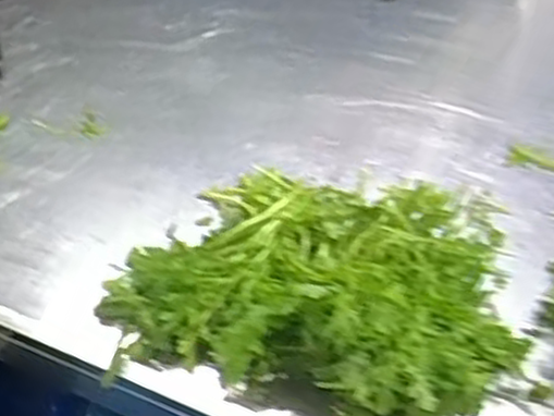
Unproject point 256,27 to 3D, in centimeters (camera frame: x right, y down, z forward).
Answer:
(-2.8, -22.3, 106.4)

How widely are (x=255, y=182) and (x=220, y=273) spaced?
0.15 metres

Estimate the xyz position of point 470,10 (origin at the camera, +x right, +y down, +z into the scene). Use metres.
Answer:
(0.233, -0.240, 1.094)

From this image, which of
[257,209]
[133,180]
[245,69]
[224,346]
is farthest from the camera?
[245,69]

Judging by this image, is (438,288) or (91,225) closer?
(438,288)

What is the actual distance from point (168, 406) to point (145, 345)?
61mm

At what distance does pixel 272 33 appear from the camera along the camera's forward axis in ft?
3.48

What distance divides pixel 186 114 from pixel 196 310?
1.049 feet

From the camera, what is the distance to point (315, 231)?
2.594ft

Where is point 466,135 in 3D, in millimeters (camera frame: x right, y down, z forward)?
(201, -76, 945)

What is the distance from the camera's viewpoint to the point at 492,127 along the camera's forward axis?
0.96 m

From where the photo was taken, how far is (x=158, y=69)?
39.60 inches

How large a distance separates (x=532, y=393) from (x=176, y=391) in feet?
0.97

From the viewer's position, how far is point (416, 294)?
0.73m

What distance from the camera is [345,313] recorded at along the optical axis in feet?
2.19

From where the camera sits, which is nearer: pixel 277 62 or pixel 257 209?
pixel 257 209

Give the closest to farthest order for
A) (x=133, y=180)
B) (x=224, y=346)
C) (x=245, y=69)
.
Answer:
1. (x=224, y=346)
2. (x=133, y=180)
3. (x=245, y=69)

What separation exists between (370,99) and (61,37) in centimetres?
40.5

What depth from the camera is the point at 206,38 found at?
1.06 meters

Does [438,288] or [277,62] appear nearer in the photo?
[438,288]

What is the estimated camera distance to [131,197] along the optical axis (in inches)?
34.22

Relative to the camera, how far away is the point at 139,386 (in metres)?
0.70

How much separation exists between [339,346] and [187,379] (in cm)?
13.4
